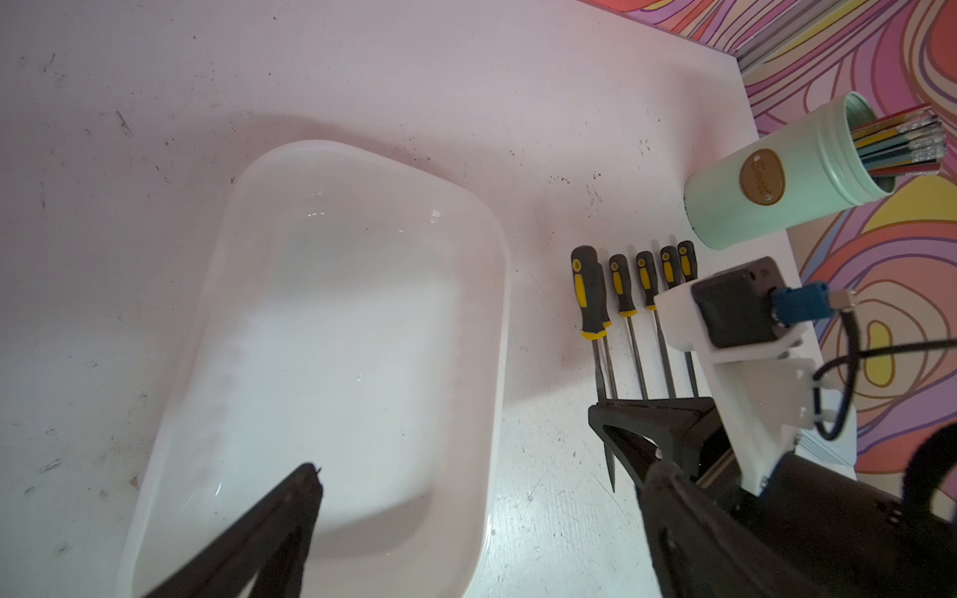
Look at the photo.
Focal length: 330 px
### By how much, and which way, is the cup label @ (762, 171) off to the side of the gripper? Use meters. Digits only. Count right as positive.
0.308

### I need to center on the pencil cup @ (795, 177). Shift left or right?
right

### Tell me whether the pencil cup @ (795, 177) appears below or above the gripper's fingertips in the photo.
above

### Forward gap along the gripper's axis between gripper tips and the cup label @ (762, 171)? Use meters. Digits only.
0.319

